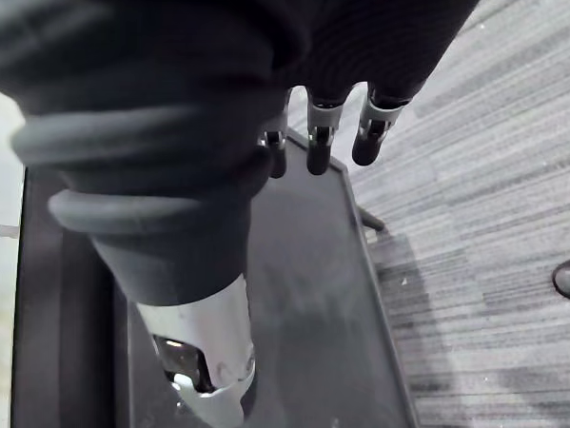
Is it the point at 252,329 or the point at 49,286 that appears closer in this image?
the point at 49,286

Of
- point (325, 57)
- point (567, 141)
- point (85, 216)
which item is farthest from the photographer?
point (567, 141)

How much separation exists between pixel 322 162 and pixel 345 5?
0.113 meters

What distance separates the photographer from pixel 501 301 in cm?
51.9

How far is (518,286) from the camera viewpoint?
50.9cm

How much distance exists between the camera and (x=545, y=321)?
47.8 cm

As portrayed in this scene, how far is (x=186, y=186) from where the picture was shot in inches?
1.93

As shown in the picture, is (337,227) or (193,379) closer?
(193,379)

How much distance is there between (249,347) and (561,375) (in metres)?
0.630

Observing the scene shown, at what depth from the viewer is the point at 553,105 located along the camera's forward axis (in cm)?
53.2

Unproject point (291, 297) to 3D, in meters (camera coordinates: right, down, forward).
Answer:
(0.005, 0.069, 0.237)

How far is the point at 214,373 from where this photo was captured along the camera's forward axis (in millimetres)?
66

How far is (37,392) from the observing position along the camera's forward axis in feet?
0.292

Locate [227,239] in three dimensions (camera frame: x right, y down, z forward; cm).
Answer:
(-1.2, 0.5, 5.8)

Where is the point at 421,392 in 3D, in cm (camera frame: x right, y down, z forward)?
(27.0, 35.5, 56.3)

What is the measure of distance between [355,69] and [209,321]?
7.5cm

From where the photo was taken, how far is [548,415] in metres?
0.450

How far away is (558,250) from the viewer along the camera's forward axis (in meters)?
0.487

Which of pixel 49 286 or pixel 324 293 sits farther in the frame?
pixel 324 293

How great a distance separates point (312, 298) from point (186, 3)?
0.815ft

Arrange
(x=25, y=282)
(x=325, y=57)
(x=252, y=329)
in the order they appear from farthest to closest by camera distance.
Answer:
(x=252, y=329)
(x=25, y=282)
(x=325, y=57)

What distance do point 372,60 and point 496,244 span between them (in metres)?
0.597
